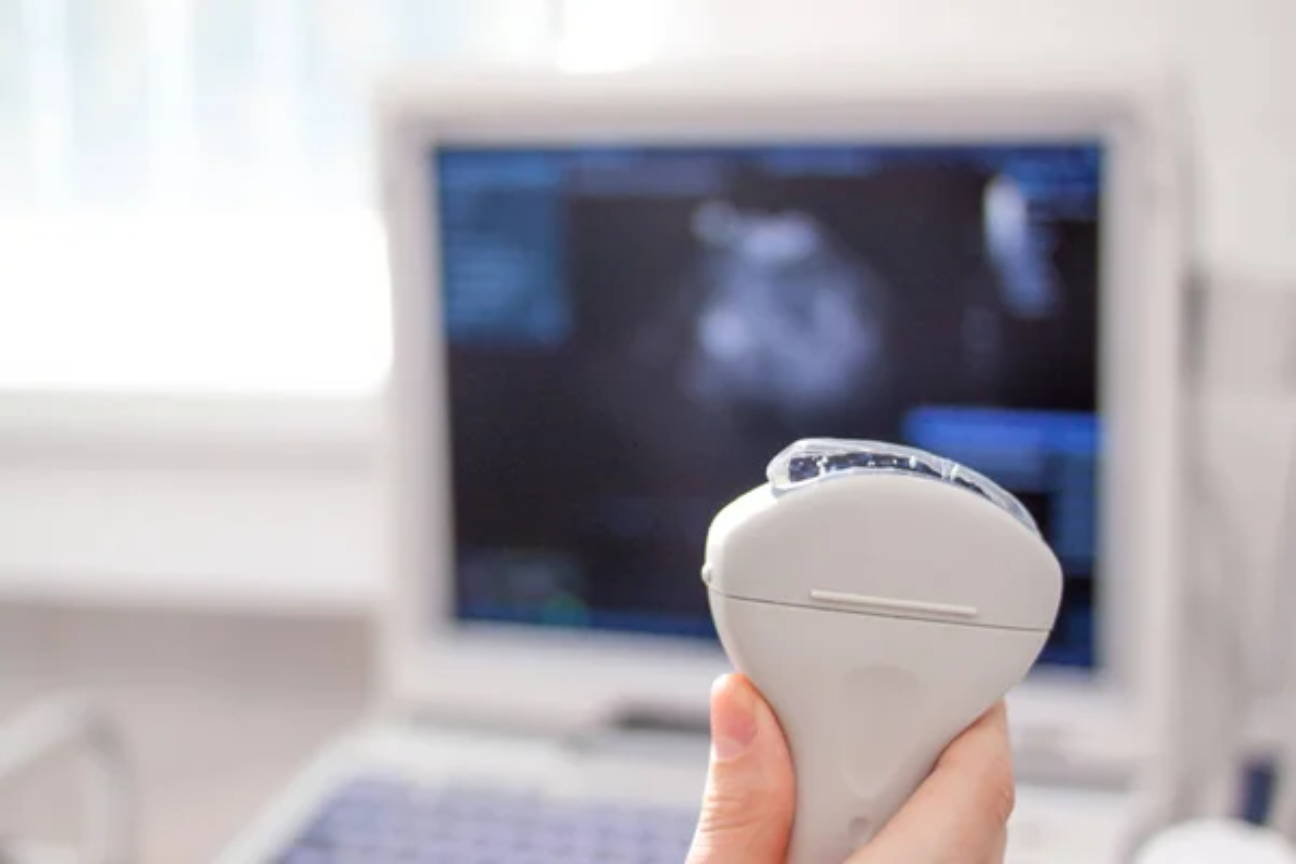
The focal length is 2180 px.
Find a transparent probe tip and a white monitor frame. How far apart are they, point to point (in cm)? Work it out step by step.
Transparent probe tip: pixel (882, 461), depth ≈ 49.4 cm
White monitor frame: pixel (793, 117), depth ≈ 87.3 cm
Gap across the image ≈ 13.3 cm
Depth gap = 87.3 - 49.4 = 37.9 cm
Total distance = √(gap across the image² + depth gap²) = √(13.3² + 37.9²) = 40.2 cm
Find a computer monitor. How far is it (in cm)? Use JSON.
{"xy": [754, 344], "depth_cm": 89.7}
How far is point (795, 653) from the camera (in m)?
0.501
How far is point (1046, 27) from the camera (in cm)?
100.4
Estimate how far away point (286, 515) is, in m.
1.219
